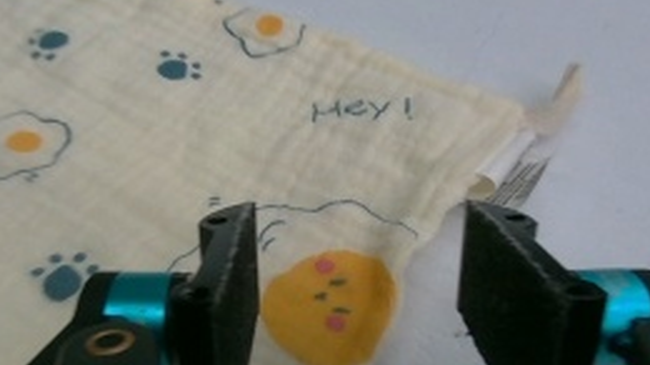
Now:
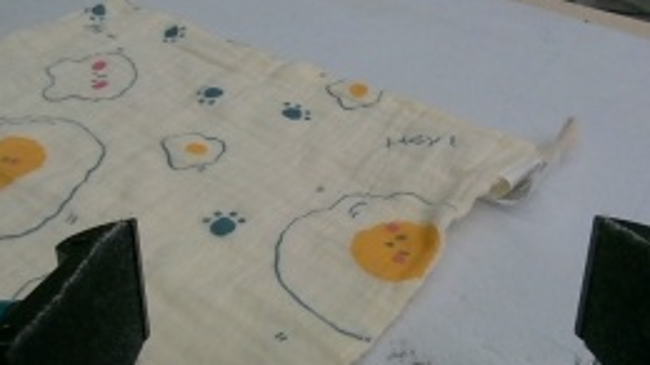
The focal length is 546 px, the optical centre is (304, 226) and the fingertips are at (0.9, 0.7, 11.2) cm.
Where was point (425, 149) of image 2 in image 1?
[369, 124]
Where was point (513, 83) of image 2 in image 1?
[488, 8]
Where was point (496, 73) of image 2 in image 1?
out of view
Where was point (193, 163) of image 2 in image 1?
[20, 168]
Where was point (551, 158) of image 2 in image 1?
[548, 128]
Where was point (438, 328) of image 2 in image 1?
out of view
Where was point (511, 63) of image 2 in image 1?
out of view
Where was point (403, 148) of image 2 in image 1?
[337, 123]
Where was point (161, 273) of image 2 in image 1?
out of view
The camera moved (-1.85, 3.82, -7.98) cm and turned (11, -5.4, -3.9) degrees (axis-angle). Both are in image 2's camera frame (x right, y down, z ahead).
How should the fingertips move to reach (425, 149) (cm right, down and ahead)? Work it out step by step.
Same point in image 1: (369, 124)
Lens distortion: small
With the camera's turn undone = (369, 124) rotated by (-11, 5.4, 3.9) degrees = (424, 236)
Parallax in y = 236 − 149 = 87 px
Pixels from centre = 236 − 226 = 10 px
Depth = (focal length × move down − pixels from centre × move ahead) / parallax = (546 × 3.82 − 10 × (-7.98)) / 87 = (2085.72 − (-79.8)) / 87 = 2165.52 / 87 = 24.9 cm
Right of the camera = (x − centre x) × depth / focal length = (425 − 304) × 24.9 / 546 = 5.5 cm
Down from the camera = (y − centre y) × depth / focal length = (149 − 226) × 24.9 / 546 = -3.5 cm
From the fingertips = (right, down, depth) − fingertips = (5.5, -3.5, 24.9) − (0.9, 0.7, 11.2) = (4.6, -4.2, 13.7) cm
Between the fingers? no
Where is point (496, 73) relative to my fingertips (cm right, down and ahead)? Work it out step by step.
Same point in image 1: out of view, so can't triangulate
Depth ≈ 30.4 cm
Right of the camera = (x − centre x) × depth / focal length = (496 − 304) × 30.4 / 546 = 10.7 cm
Down from the camera = (y − centre y) × depth / focal length = (73 − 226) × 30.4 / 546 = -8.5 cm
From the fingertips = (right, down, depth) − fingertips = (10.7, -8.5, 30.4) − (0.9, 0.7, 11.2) = (9.8, -9.2, 19.2) cm
Between the fingers? no
